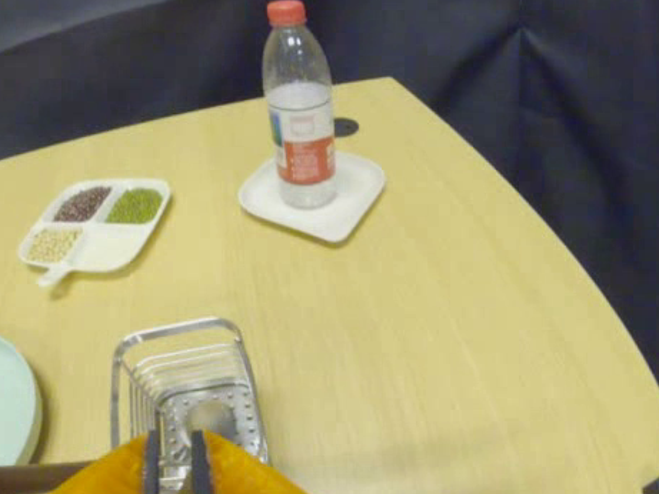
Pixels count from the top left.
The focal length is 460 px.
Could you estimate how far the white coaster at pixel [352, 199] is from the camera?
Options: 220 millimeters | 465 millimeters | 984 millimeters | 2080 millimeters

465 millimeters

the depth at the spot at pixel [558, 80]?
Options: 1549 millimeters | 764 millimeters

764 millimeters

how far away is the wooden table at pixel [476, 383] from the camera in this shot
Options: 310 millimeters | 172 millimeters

310 millimeters

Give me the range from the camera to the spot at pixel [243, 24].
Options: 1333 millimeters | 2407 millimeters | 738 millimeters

738 millimeters

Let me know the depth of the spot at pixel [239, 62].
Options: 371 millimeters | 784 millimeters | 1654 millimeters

784 millimeters

